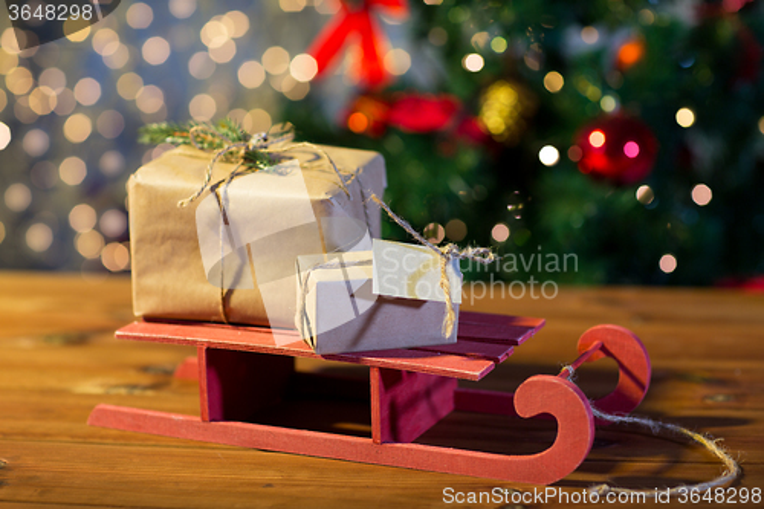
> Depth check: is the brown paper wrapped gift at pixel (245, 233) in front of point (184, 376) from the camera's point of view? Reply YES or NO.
YES
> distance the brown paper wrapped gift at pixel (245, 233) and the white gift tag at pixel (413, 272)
Around 4.4 in
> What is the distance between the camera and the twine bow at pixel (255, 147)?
Around 27.4 in
